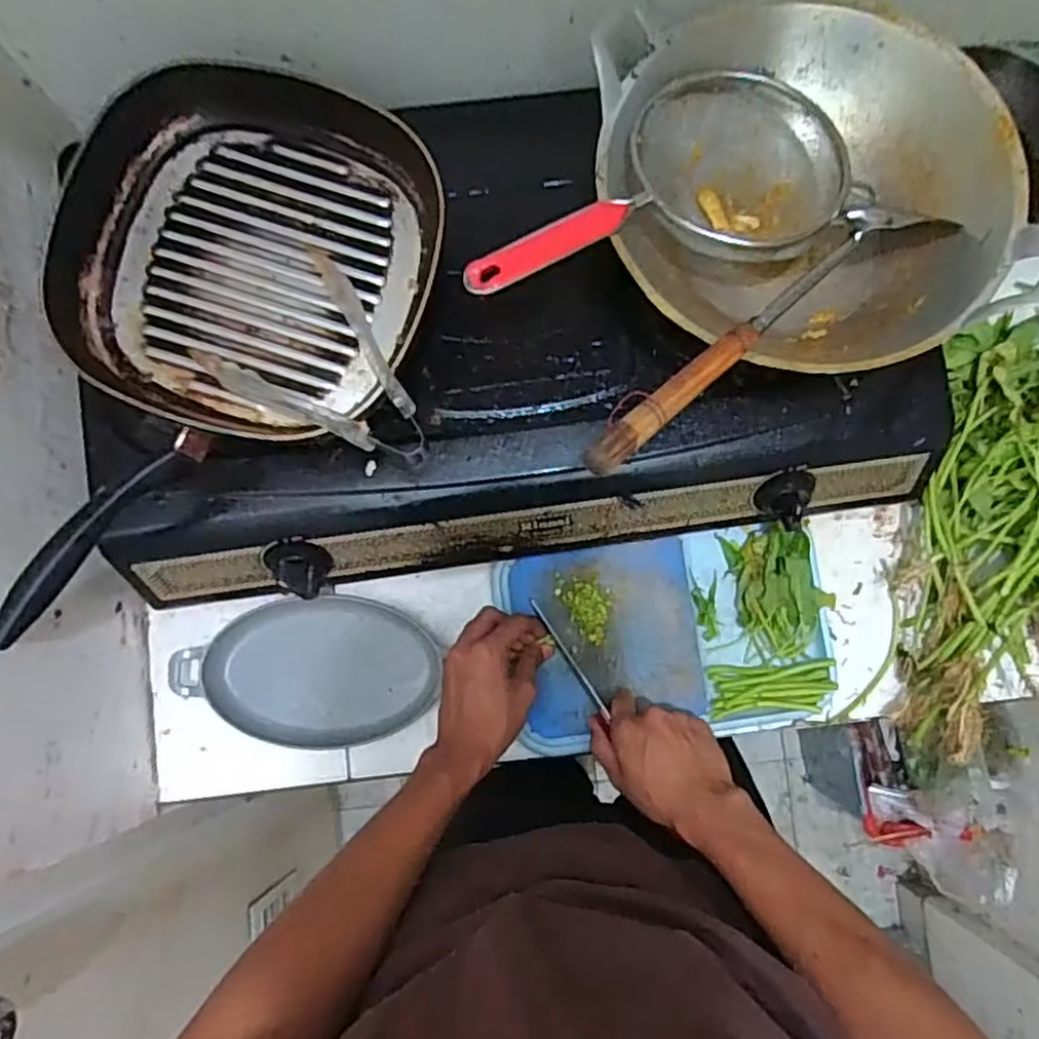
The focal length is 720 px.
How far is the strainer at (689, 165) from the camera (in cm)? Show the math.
Edges: (464, 268), (875, 222)
Physical size ≈ 29.6 cm
Size in the image = √((875 − 464)² + (268 − 222)²) = 414 px
Depth = focal length × physical size / size in the image = 720 × 29.6 / 414 = 51.5 cm
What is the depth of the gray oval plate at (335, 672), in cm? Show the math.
Edges: (199, 672), (441, 672)
Physical size ≈ 22.5 cm
Size in the image = 441 − 199 = 242 px
Depth = focal length × physical size / size in the image = 720 × 22.5 / 242 = 66.9 cm
